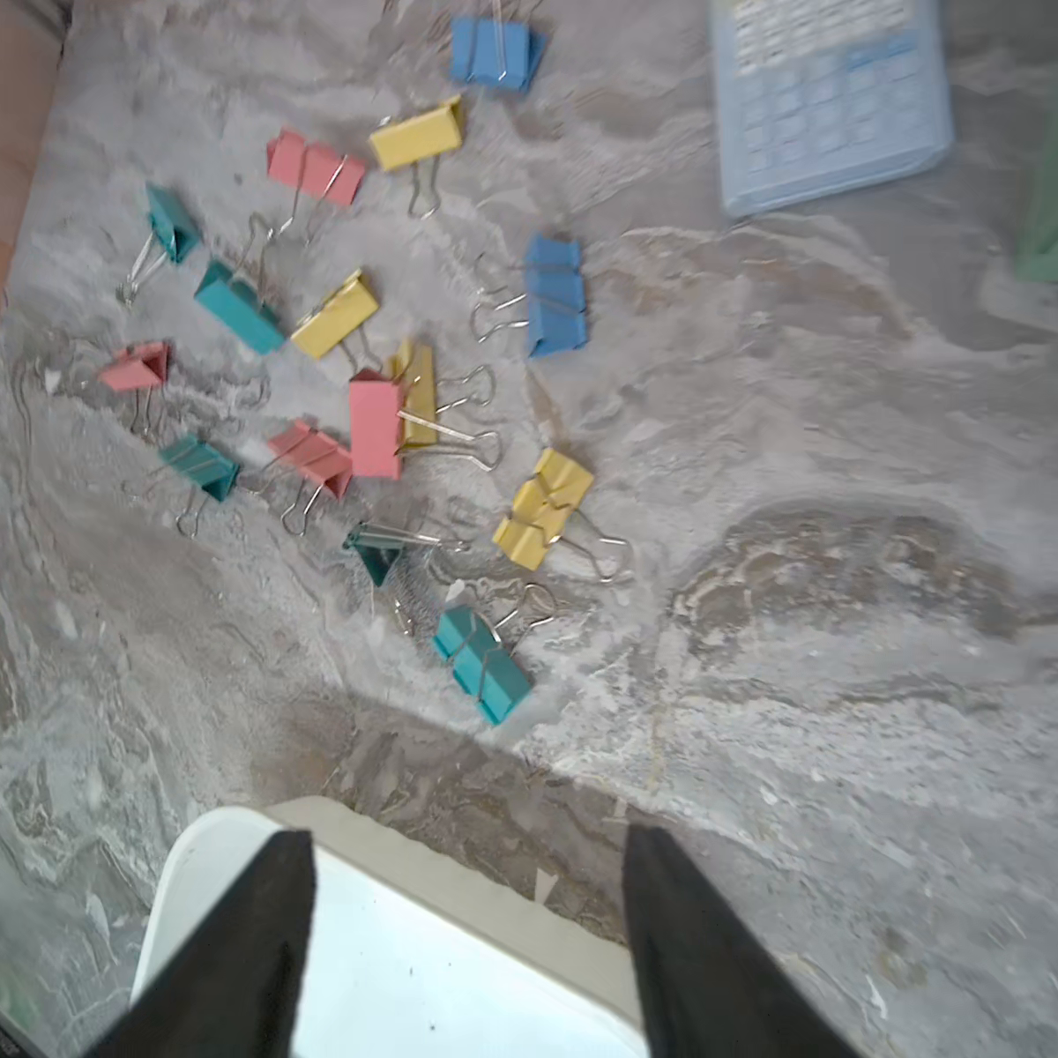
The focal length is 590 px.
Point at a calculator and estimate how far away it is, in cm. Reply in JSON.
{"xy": [828, 71], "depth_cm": 24.5}
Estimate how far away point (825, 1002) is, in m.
0.220
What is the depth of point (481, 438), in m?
0.311
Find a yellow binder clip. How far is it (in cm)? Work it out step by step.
Location: (352, 302)
Endpoints: (302, 349), (368, 288)
Size in the image = sqrt((368 - 302)^2 + (349 - 288)^2) = 90 px
Actual size ≈ 5.2 cm
Depth = focal length * actual size / size in the image = 590 * 5.2 / 90 = 34.1 cm
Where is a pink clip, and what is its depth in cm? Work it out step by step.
Location: (376, 394)
Endpoints: (375, 372), (375, 477)
Size in the image = 477 - 372 = 105 px
Actual size ≈ 5.2 cm
Depth = focal length * actual size / size in the image = 590 * 5.2 / 105 = 29.2 cm
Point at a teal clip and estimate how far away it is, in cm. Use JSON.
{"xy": [228, 295], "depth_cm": 34.9}
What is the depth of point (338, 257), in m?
0.368
